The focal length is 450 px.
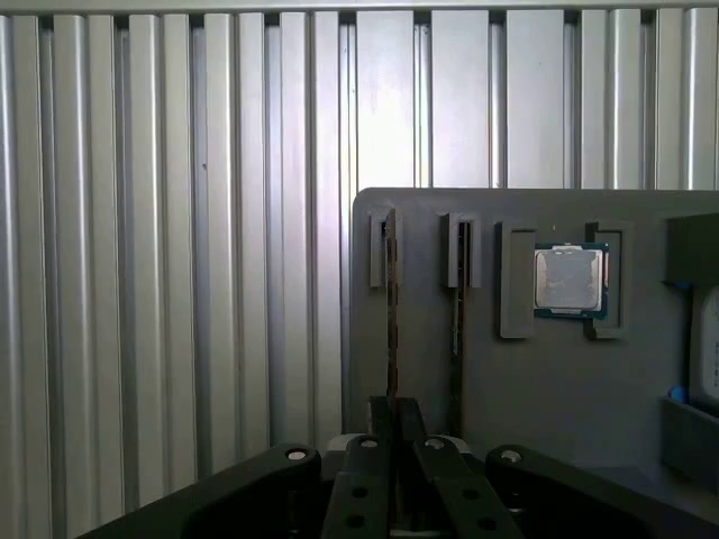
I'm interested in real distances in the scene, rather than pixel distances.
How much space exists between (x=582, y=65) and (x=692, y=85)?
5.8cm

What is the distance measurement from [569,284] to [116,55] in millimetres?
262

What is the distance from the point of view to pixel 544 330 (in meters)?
0.226

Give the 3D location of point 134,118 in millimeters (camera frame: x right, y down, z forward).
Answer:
(-119, -82, 232)

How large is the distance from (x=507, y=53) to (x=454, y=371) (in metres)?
0.167

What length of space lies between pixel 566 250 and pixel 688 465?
116mm

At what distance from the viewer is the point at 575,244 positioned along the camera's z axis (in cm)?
21.7

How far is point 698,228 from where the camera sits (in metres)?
0.202

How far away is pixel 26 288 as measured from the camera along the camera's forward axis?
0.772 ft

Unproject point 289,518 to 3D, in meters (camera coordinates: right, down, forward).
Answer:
(-0.016, 0.055, 0.099)

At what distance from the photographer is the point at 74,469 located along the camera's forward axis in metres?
0.237

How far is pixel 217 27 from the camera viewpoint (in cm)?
23.1

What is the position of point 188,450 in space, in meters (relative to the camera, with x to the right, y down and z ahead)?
(-0.092, 0.095, 0.236)

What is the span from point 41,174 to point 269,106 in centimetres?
12.7

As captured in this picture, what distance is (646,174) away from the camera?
0.231m

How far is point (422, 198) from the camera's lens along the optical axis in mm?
224

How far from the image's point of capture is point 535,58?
9.03 inches

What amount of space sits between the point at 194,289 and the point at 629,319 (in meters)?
0.221
